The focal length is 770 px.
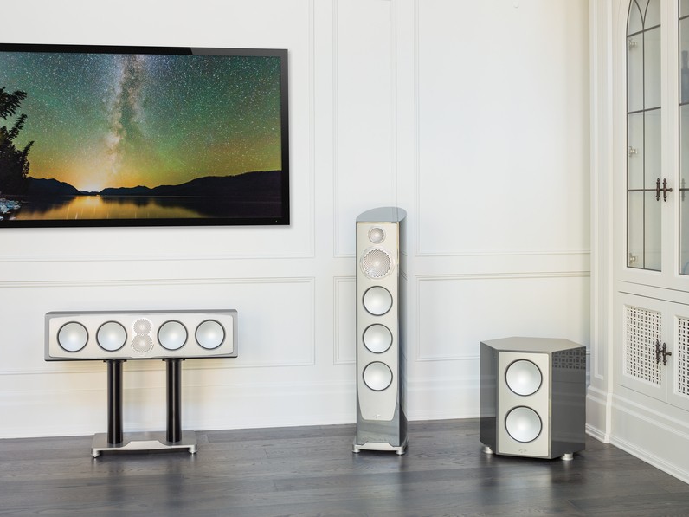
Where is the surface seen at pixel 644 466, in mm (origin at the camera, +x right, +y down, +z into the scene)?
(1391, 963, 3573)

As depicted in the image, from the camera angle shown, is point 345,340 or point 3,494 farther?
point 345,340

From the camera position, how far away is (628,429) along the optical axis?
382 cm

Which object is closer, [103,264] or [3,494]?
[3,494]

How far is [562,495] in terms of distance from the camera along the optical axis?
3.21 meters

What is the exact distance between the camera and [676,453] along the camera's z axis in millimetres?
3452

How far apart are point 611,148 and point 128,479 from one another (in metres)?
2.85

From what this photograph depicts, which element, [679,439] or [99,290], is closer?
[679,439]

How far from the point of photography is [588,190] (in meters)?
4.55

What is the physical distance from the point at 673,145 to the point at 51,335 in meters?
3.04

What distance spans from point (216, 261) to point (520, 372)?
171 centimetres

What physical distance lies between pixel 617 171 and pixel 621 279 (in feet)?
1.80

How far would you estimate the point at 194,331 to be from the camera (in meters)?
3.79

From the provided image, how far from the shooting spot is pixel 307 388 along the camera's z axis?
4308mm

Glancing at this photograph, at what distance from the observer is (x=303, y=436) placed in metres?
4.07

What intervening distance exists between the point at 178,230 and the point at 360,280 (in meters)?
1.10

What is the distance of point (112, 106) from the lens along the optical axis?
404 centimetres

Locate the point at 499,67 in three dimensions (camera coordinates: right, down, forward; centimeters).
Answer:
(89, -109, 441)

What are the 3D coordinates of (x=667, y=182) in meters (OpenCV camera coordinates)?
(1.48, -0.35, 3.52)

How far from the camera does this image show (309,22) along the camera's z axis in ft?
13.9

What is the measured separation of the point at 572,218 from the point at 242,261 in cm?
194
